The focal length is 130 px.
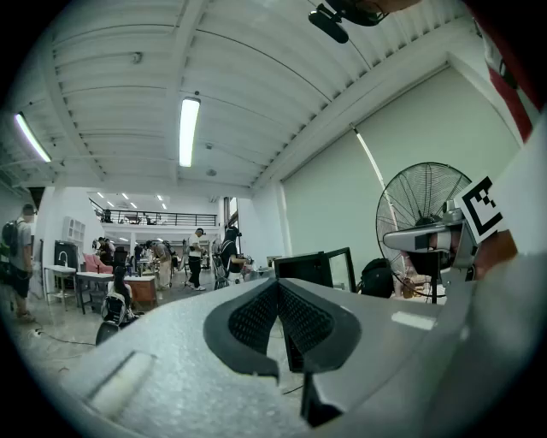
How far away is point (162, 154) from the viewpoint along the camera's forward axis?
5.796 ft

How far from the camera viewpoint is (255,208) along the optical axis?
3.328m

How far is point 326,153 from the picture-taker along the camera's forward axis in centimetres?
187.9

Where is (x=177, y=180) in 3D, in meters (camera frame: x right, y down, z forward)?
(-2.173, -0.788, 2.447)

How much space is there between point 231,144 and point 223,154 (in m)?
0.296

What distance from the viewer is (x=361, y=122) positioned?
4.503 ft

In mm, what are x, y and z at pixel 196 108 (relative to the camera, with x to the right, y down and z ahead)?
(-802, -1108, 972)

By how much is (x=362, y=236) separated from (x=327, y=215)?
0.598 m

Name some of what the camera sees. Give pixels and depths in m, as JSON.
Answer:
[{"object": "fridge", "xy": [307, 267], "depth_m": 0.915}]

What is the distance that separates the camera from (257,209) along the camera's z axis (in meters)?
3.253

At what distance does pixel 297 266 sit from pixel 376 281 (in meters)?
1.002

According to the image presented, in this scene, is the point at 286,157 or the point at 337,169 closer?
the point at 337,169

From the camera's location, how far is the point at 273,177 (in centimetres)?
274.4

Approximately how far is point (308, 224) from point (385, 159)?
1.480m

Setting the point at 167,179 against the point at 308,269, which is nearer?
the point at 308,269

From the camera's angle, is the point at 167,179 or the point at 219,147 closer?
the point at 219,147

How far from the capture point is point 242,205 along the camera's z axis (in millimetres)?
4116

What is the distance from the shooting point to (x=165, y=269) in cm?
270.8
